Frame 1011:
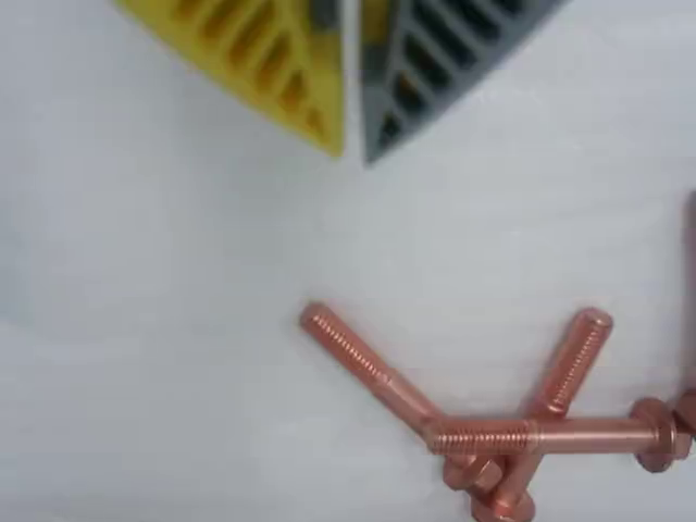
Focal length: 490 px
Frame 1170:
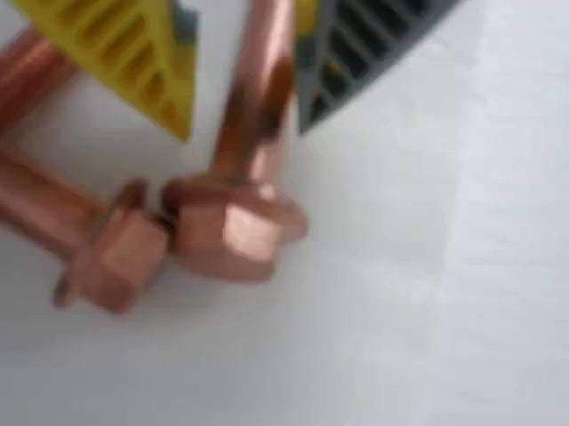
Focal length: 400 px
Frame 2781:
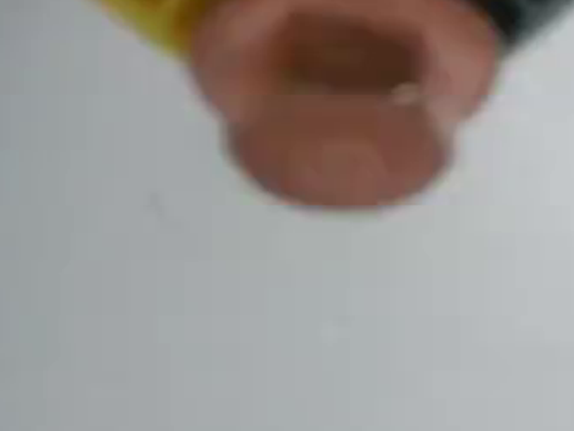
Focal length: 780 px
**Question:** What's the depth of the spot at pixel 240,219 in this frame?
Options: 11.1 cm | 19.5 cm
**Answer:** 19.5 cm

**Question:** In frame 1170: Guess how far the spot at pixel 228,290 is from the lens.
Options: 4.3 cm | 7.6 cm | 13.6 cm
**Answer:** 13.6 cm

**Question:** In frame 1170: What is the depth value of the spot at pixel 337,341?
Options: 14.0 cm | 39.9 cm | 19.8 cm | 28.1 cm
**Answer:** 14.0 cm

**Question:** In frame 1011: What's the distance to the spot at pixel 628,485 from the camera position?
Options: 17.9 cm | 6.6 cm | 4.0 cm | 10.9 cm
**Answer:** 17.9 cm

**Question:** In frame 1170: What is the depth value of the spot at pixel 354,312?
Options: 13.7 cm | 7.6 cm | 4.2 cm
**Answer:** 13.7 cm

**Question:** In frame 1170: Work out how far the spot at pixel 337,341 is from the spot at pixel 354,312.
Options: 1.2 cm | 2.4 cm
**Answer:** 1.2 cm

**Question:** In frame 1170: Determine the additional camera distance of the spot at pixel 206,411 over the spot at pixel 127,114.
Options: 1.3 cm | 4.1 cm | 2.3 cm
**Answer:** 2.3 cm

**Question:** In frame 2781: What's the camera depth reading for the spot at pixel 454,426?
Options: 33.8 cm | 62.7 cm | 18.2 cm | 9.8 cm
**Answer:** 18.2 cm

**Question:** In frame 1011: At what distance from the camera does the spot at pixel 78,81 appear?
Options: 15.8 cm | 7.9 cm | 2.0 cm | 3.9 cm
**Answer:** 15.8 cm

